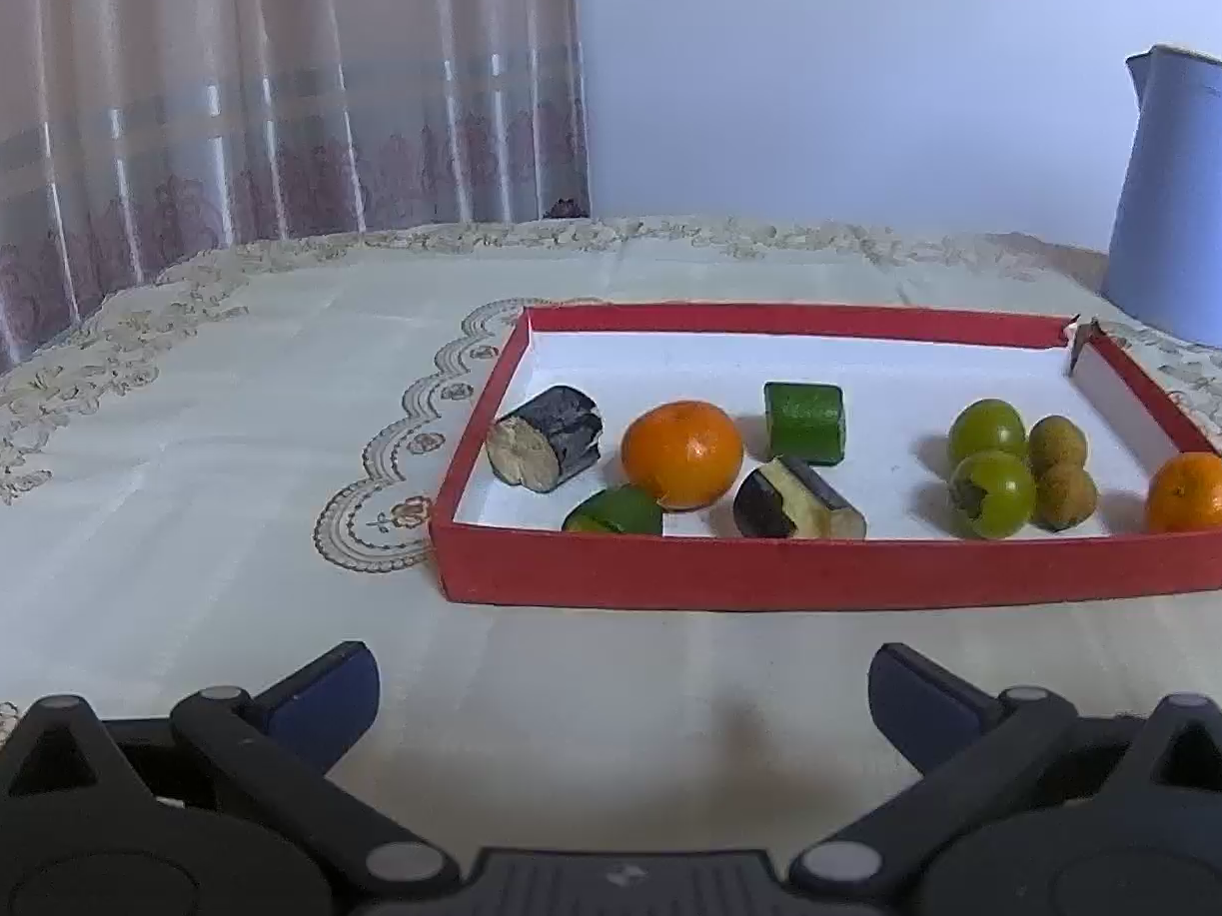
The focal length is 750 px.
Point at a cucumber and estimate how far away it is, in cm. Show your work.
Position in the image: (803, 414)
Opposite edges: (766, 423), (844, 423)
Size in the image = 844 - 766 = 78 px
Real size ≈ 3.1 cm
Distance = focal length · real size / size in the image = 750 · 3.1 / 78 = 29.8 cm
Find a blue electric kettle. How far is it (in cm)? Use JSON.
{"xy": [1197, 265], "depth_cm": 42.7}
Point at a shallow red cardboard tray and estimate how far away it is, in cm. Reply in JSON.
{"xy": [487, 561], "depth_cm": 22.9}
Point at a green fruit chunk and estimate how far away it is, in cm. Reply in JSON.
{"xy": [992, 485], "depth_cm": 24.6}
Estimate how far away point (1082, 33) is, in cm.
81.2
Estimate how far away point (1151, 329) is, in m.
0.466
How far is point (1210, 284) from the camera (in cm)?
42.6
